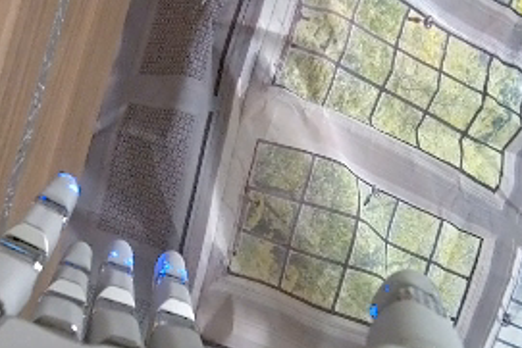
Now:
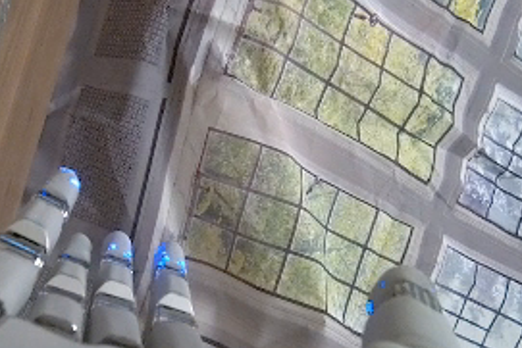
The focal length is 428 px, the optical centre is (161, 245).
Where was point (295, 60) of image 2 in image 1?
[347, 67]
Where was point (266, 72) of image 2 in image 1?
[317, 80]
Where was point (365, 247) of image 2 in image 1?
[429, 260]
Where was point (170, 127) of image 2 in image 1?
[217, 141]
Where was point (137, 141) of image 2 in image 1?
[184, 156]
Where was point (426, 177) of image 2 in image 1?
[495, 185]
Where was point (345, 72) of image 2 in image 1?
[401, 76]
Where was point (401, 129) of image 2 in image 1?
[464, 134]
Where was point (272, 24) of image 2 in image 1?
[321, 31]
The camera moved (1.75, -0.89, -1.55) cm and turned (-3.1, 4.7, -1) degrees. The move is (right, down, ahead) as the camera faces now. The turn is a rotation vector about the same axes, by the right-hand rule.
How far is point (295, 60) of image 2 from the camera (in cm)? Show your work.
Same point in image 1: (347, 67)
Lens distortion: small, but non-square pixels can throw off triangulation
Estimated depth ≈ 55.6 cm
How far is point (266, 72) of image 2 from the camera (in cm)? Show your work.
Same point in image 1: (317, 80)
Lens distortion: small, but non-square pixels can throw off triangulation
Estimated depth ≈ 54.9 cm
